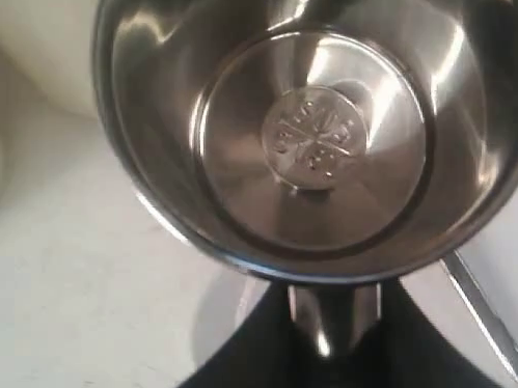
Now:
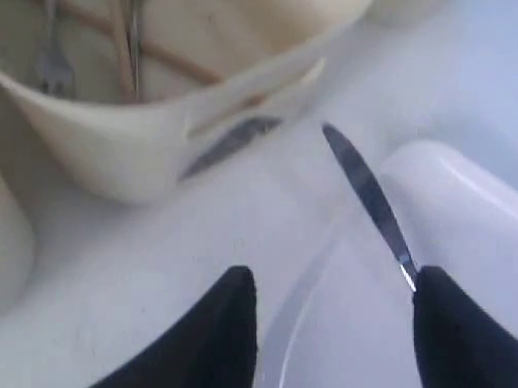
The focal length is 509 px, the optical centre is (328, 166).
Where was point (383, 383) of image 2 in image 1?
hidden
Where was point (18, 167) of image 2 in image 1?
[21, 96]
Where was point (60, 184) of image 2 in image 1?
[57, 110]
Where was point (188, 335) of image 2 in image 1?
on the gripper
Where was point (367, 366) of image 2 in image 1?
hidden
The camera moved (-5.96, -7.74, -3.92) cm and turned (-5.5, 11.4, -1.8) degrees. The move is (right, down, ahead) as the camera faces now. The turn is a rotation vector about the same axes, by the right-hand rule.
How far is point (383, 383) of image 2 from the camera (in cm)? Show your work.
In image 1: hidden, so can't triangulate
Depth by eye ~ 29.6 cm
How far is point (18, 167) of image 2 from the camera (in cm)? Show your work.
In image 1: (21, 96)
Lens distortion: small
Without the rotation = (21, 96) rotated by (5.5, -11.4, 1.8) degrees = (-144, 16)
Shift in x = -144 - 18 = -162 px
Pixels from centre = -144 - 328 = -472 px
Depth = (focal length * move right - pixels from centre * move ahead) / shift = (509 * (-5.96) - (-472) * (-3.92)) / (-162) = (-3033.64 - 1850.24) / (-162) = -4883.88 / (-162) = 30.1 cm
